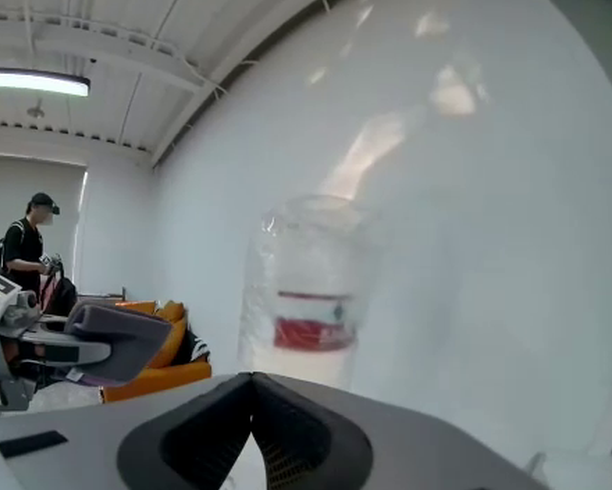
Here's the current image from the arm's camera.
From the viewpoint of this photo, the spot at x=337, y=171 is 32 inches away.
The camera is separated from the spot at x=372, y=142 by 29 inches.
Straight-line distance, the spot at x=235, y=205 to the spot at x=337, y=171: 26 inches.
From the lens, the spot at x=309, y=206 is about 16 inches away.
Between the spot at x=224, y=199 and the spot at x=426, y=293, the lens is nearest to the spot at x=426, y=293.
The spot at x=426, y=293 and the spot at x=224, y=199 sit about 48 inches from each other.
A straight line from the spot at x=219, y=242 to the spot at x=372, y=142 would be 40 inches long.
